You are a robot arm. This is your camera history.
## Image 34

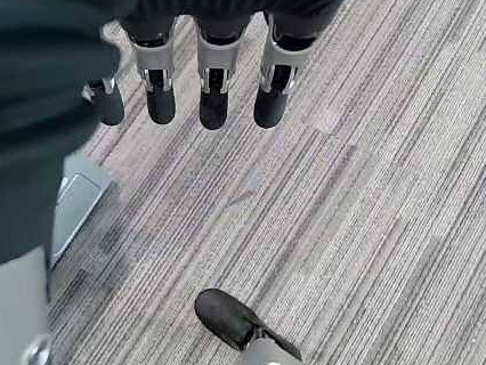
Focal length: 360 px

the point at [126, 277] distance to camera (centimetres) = 57
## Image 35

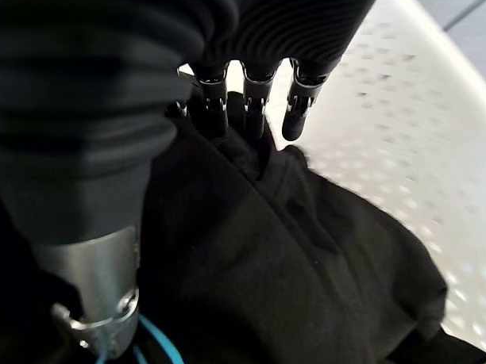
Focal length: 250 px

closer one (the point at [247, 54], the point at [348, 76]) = point at [247, 54]
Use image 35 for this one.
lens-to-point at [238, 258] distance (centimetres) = 10
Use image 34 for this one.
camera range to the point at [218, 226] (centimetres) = 60
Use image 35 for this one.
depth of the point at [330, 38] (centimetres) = 9
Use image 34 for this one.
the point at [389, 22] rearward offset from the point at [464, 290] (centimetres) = 12
